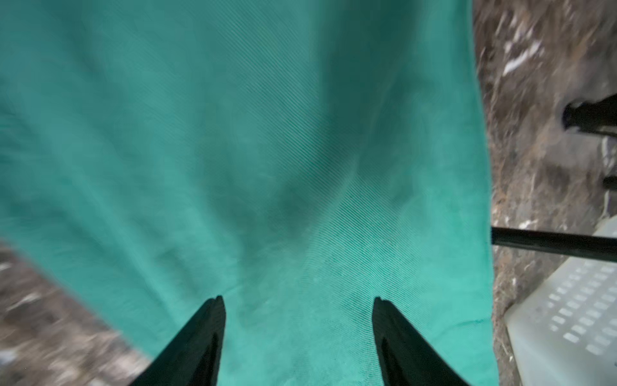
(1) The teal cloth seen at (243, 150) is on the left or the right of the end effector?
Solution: Hmm, left.
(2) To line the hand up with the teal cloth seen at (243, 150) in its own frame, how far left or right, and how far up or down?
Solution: Move the gripper 3.3 centimeters to the left and 5.3 centimeters up.
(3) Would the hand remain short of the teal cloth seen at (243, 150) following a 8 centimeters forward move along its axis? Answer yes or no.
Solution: No
